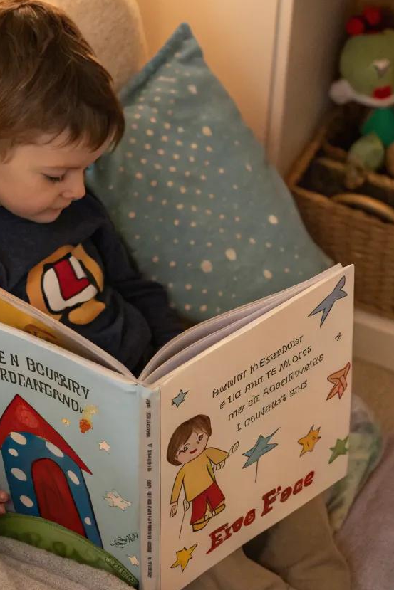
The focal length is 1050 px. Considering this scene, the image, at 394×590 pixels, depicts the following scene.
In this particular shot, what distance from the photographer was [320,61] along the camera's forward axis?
181 centimetres

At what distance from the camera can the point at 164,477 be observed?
1.07m

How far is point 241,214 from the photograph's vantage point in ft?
4.87

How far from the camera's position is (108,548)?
116 centimetres

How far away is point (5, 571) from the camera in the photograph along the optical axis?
3.72ft

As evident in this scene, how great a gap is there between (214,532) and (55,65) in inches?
21.7

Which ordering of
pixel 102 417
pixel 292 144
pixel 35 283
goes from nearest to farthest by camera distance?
pixel 102 417 → pixel 35 283 → pixel 292 144

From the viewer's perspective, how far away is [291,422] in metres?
1.20

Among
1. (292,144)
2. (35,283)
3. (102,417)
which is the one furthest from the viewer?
(292,144)

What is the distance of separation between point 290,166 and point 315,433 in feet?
2.31

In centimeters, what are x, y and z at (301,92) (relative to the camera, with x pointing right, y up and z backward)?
(18, 34, -178)

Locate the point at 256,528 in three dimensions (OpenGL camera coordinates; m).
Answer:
(0.07, -0.27, -1.24)

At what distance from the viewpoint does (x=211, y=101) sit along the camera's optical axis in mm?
1506

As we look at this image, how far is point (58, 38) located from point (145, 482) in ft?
1.67

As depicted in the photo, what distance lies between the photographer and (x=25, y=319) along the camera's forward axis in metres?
1.08

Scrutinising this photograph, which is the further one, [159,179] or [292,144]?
[292,144]

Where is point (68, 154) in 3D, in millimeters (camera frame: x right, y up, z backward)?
(-146, 159, -1182)

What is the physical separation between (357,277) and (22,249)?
2.33 ft

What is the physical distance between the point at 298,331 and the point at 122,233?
0.41 metres

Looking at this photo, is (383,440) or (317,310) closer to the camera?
(317,310)

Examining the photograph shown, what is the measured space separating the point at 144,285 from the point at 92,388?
0.42 meters

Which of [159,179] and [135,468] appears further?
[159,179]

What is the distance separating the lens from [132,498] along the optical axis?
109cm
